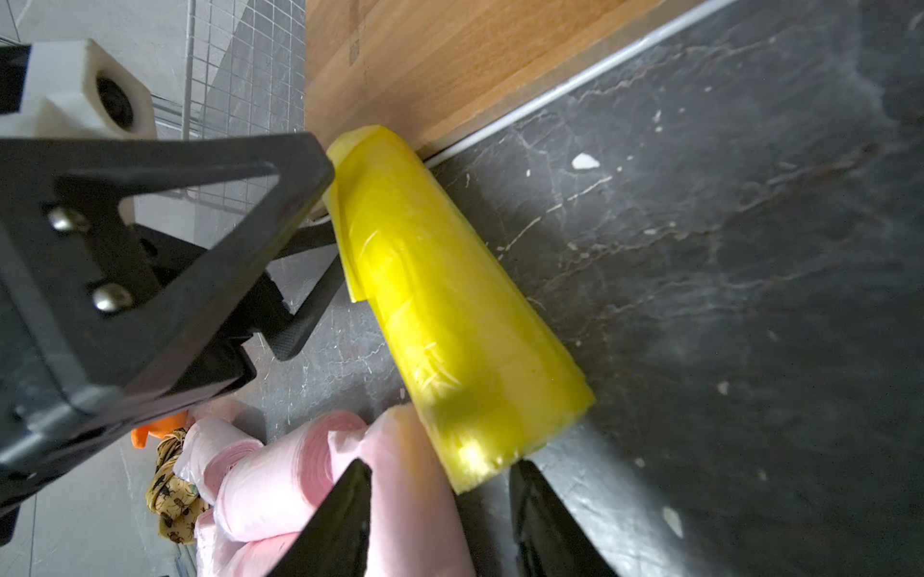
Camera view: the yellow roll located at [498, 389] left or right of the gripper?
right

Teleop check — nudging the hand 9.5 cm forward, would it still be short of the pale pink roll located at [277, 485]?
no

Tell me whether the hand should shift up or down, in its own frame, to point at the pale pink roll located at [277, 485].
down

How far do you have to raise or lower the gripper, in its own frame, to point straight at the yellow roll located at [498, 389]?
2.4 cm up

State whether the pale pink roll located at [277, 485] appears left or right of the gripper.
left

